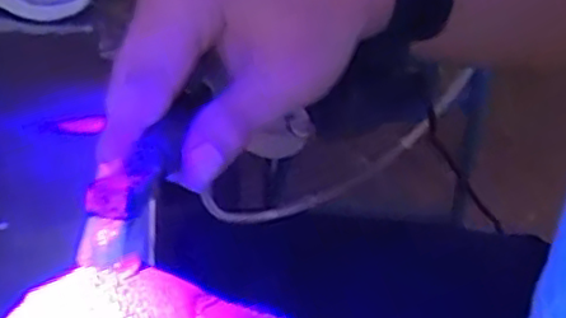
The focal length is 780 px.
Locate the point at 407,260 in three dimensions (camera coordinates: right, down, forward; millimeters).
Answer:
(103, 85, 673)

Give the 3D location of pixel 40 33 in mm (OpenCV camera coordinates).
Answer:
(-214, -111, 665)

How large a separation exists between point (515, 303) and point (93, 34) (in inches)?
16.42

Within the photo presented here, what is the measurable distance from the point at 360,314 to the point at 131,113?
1.428ft

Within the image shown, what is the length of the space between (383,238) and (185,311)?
1.549 feet

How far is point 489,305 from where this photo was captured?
66.3 cm

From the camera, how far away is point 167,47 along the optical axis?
0.286 m

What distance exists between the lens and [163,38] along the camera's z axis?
0.288 meters

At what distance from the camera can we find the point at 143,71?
28.1 centimetres

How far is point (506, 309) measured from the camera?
0.663m

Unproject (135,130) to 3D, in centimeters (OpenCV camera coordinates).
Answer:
(-5.3, -1.0, 27.2)

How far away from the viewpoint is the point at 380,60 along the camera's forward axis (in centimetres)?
38.0

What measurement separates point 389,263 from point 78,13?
0.345 metres

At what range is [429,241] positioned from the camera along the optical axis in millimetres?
680

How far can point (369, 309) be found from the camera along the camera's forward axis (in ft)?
2.191

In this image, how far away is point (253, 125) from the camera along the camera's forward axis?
0.293m
